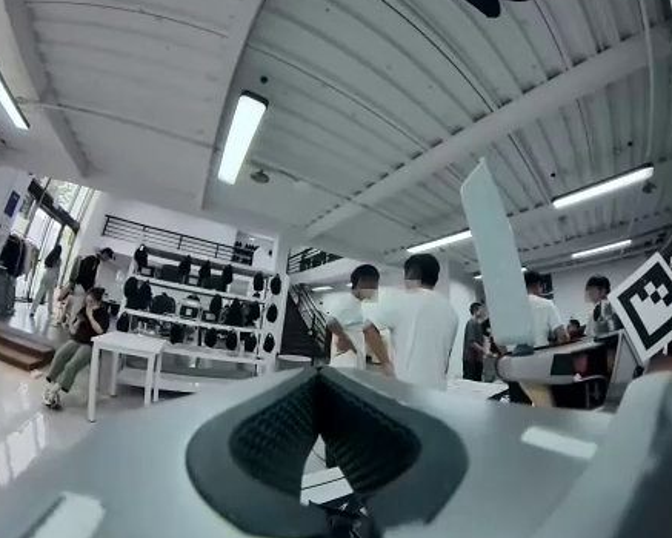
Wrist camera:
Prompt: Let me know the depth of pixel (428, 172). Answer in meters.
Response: ~2.24 m.

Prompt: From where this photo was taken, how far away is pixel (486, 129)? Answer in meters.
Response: ~1.65 m.

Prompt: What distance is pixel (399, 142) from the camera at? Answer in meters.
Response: ~2.10 m.

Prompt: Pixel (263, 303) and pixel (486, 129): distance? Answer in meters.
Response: ~3.32 m.

